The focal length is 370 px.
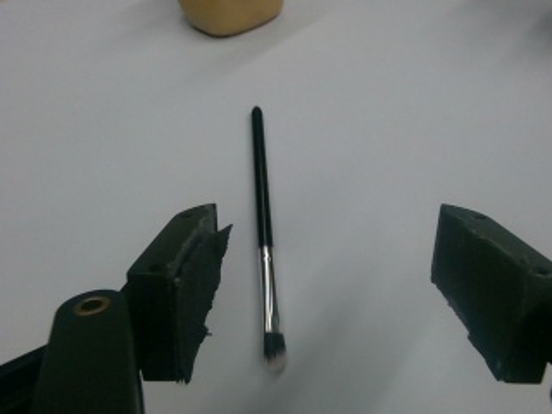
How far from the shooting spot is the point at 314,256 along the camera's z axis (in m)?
0.179

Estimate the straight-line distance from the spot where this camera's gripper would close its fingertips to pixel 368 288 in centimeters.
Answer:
7.0

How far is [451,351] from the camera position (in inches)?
6.01

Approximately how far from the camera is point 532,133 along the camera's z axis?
0.229 m

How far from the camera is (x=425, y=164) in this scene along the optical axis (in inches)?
8.39

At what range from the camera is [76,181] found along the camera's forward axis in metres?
0.207

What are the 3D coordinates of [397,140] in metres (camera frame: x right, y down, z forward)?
(0.074, -0.041, 0.224)

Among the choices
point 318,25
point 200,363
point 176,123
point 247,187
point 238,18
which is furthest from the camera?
point 318,25

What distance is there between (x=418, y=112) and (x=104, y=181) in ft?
0.639

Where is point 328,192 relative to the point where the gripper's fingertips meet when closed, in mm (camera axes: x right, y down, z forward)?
(13, -14, 90)

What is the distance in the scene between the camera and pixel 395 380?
14.7 centimetres

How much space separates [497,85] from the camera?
257 millimetres

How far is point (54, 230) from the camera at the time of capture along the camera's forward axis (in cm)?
18.9

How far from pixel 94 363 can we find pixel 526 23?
1.292ft

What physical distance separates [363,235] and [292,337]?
0.203ft

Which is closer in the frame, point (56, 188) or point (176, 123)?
point (56, 188)

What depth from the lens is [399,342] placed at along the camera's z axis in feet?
0.509

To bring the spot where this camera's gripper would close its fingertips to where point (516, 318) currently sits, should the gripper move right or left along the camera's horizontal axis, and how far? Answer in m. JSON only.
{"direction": "right", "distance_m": 0.030}

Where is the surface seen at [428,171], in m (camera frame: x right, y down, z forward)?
(0.088, -0.020, 0.210)

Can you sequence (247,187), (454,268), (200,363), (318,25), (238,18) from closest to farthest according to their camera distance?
(454,268)
(200,363)
(247,187)
(238,18)
(318,25)

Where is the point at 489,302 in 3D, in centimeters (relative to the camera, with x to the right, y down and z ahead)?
(4.5, 2.0, 7.6)

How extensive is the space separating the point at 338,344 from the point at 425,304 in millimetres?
44

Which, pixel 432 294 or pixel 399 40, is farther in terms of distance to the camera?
pixel 399 40

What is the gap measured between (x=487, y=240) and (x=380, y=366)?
0.300ft

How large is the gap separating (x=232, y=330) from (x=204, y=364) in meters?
0.017

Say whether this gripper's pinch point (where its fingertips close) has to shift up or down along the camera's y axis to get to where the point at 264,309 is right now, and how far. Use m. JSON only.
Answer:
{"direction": "down", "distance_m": 0.038}

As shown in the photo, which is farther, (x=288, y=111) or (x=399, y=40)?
(x=399, y=40)
